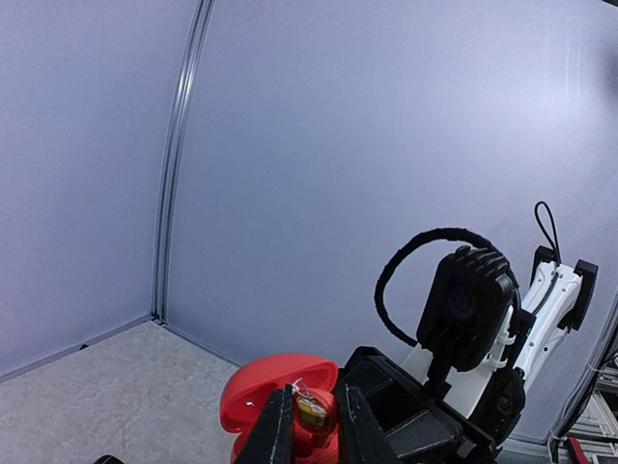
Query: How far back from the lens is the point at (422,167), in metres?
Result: Close to 0.579 metres.
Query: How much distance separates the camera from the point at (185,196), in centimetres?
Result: 78.0 centimetres, roughly.
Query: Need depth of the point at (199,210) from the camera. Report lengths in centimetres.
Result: Looks like 76.8 centimetres.
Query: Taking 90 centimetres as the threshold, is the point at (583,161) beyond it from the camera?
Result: no
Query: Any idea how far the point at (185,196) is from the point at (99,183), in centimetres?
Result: They're about 22.0 centimetres apart.
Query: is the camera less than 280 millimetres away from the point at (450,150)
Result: no
